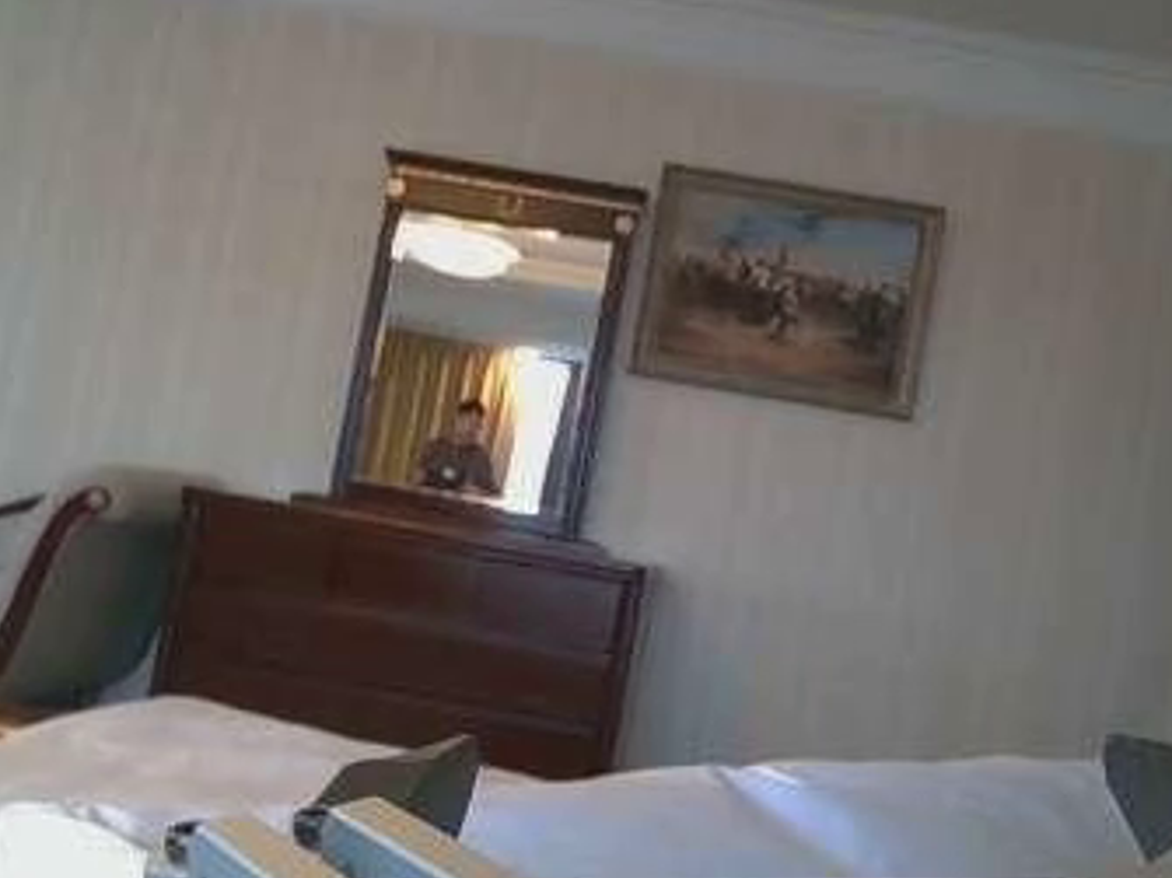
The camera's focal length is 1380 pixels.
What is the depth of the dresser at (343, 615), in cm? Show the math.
Real span ≈ 110.3 cm
Edges: (176, 582), (629, 672)
Apparent span = √((629 − 176)² + (672 − 582)²) = 462 px
Distance from the camera = focal length × real span ÷ apparent span = 1380 × 110.3 ÷ 462 = 329.5 cm
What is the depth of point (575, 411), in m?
3.697
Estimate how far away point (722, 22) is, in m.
3.779
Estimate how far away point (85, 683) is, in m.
3.386
